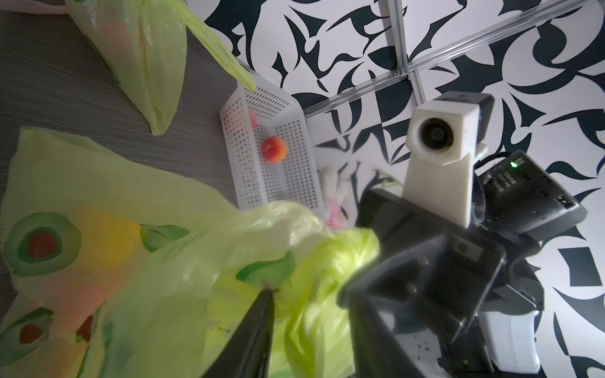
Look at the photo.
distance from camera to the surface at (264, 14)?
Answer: 514 mm
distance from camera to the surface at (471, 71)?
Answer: 721 mm
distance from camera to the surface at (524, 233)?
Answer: 180 mm
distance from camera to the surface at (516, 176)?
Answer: 170 mm
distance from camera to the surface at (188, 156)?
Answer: 382 mm
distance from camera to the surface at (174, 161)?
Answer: 355 mm
